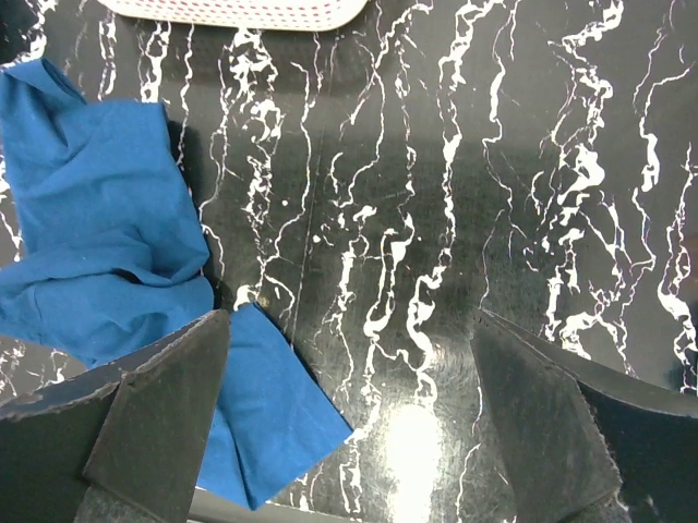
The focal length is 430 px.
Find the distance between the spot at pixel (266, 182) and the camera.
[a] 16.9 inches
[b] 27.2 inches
[a] 16.9 inches
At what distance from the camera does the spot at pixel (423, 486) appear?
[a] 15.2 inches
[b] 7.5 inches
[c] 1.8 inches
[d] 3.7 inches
[a] 15.2 inches
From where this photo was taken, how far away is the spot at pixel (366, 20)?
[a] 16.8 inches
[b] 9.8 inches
[a] 16.8 inches
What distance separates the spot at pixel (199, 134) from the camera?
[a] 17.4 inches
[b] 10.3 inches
[a] 17.4 inches
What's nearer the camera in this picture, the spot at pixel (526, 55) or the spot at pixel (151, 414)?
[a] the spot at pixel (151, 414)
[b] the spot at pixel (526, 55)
[a] the spot at pixel (151, 414)
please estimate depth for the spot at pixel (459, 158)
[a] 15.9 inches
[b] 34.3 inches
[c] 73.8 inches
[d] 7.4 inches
[a] 15.9 inches
